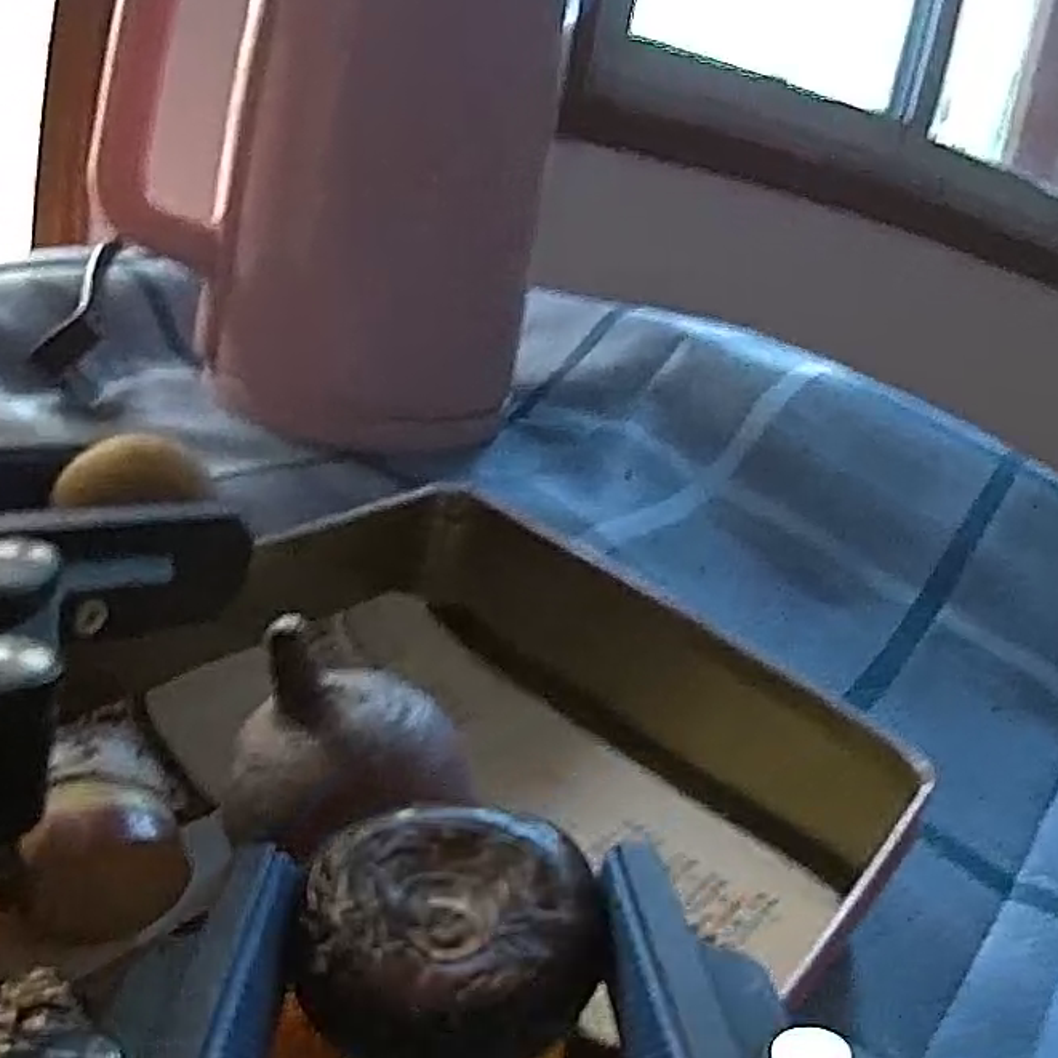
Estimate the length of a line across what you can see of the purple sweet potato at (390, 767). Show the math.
Actual size ≈ 4.4 cm
Edge pixels: (245, 722), (474, 794)
Size in the image = √((474 - 245)² + (794 - 722)²) = 240 px
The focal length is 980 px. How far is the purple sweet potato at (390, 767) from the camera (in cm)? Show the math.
Distance = focal length × actual size / size in the image = 980 × 4.4 / 240 = 18.0 cm
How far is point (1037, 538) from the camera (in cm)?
34.3
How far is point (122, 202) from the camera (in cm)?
35.6
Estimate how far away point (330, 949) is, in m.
0.105
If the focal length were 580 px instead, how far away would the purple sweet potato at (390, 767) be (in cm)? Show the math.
Distance = focal length × actual size / size in the image = 580 × 4.4 / 240 = 10.6 cm
